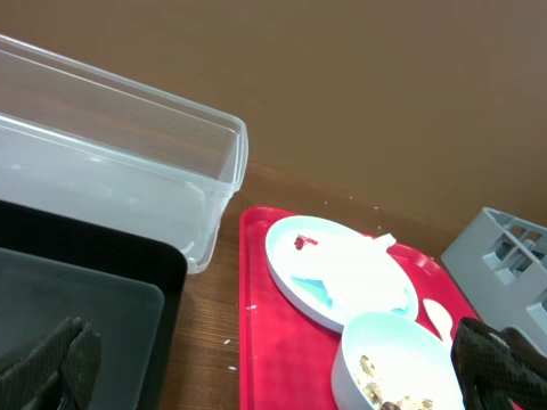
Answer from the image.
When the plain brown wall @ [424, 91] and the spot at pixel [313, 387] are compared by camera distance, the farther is the plain brown wall @ [424, 91].
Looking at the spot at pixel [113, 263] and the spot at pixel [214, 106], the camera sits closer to the spot at pixel [113, 263].
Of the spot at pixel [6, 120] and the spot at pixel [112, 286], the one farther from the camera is the spot at pixel [112, 286].
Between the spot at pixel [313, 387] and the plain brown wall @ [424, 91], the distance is 484 millimetres.
